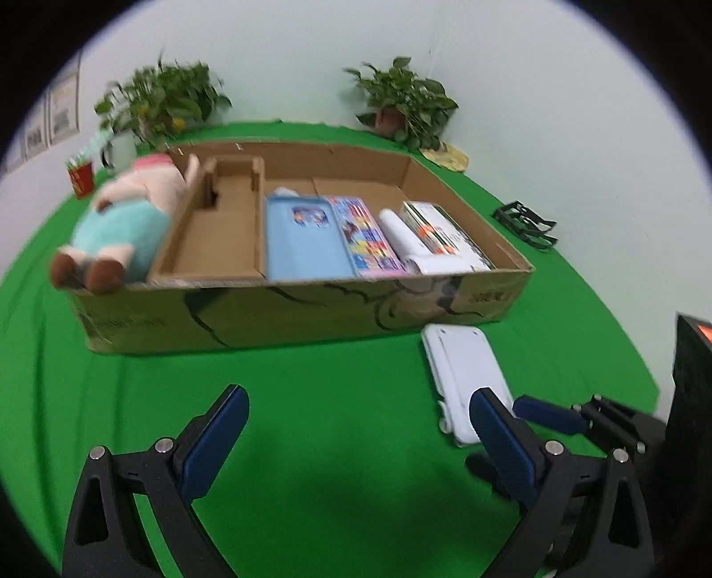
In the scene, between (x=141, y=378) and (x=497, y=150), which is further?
(x=497, y=150)

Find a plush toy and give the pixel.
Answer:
(129, 214)

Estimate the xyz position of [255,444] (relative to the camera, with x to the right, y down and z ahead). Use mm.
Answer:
(-66, 87, 149)

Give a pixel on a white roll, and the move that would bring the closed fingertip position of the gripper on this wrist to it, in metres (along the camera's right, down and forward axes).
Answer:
[401,236], offset (0.046, -0.113, 0.160)

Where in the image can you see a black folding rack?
(525, 222)

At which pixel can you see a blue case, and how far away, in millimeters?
[307,240], 242 millimeters

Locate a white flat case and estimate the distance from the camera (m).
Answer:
(467,378), 0.193 m

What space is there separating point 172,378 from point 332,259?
0.162m

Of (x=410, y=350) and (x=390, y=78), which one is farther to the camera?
(x=390, y=78)

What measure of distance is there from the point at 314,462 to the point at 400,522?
0.226 ft

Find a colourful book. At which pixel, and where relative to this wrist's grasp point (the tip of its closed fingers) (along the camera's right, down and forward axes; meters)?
[367,238], offset (0.009, -0.104, 0.137)

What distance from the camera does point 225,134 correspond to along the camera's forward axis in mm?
674

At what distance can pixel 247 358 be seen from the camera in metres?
0.191

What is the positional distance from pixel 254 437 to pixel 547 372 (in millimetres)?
294

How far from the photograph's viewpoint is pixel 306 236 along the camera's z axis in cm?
24.6

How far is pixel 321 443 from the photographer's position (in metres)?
0.161

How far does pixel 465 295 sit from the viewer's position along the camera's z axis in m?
0.225

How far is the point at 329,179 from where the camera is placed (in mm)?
440

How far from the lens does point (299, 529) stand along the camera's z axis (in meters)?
0.118

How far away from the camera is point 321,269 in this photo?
0.720 feet

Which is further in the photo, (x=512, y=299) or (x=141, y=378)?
(x=512, y=299)

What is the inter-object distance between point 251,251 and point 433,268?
152 mm

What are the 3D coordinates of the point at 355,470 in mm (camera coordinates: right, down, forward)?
(-2, 104, 153)
